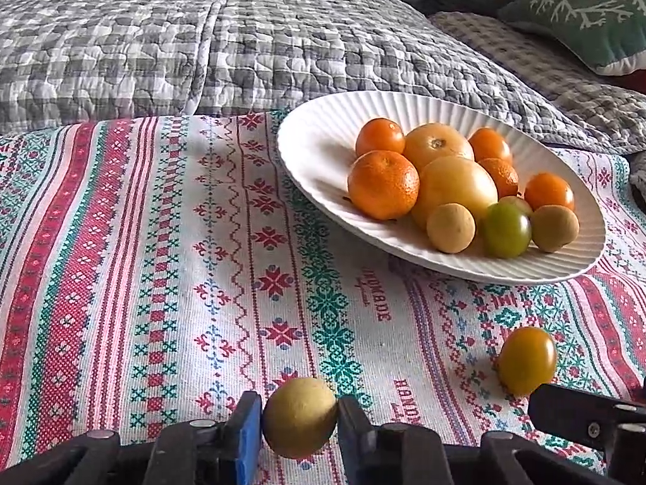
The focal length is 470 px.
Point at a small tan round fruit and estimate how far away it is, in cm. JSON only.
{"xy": [300, 418], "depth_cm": 13.9}
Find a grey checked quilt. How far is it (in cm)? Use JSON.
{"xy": [123, 46], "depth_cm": 32.3}
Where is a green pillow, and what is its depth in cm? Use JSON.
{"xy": [622, 14], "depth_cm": 40.0}
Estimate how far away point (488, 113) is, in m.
0.364
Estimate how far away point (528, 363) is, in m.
0.190
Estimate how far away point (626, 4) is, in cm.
39.7
